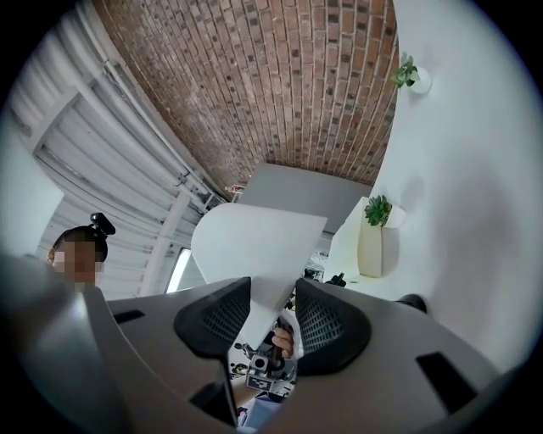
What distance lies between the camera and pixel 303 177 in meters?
1.029

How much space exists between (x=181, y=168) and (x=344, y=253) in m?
1.880

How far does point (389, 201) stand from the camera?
0.283 meters

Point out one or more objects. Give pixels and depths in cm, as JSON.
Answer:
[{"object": "wall", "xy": [276, 110], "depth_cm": 71.1}]

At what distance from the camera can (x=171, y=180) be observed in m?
1.327

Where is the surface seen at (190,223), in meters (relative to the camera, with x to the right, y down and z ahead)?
(-1.622, 0.144, 2.289)

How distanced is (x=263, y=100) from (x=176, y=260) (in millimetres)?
2297

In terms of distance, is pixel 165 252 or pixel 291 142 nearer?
pixel 291 142

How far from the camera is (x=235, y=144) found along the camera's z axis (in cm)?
113.0

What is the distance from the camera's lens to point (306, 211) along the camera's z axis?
0.906m

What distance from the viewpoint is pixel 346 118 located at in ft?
1.952

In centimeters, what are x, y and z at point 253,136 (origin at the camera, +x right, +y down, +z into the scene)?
(-16.2, -67.7, 98.5)

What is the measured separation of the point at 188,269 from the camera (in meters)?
2.462

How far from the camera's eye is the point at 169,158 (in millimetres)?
1190

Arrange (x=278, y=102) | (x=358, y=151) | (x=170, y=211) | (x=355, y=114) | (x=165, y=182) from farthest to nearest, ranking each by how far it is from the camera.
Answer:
(x=170, y=211) → (x=165, y=182) → (x=358, y=151) → (x=278, y=102) → (x=355, y=114)

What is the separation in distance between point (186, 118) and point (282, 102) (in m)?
0.973

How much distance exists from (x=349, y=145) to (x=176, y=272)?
2.659 meters

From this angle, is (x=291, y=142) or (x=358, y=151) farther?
(x=291, y=142)
